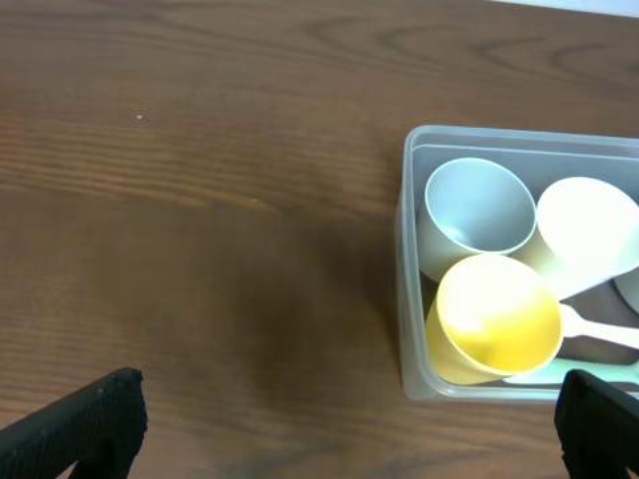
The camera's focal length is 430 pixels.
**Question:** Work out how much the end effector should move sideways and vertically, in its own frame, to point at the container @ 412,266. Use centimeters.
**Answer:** 4.0 cm right / 5.3 cm down

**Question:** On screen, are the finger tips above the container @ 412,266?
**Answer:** no

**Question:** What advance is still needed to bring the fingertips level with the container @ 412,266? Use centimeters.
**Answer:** 15.0 cm

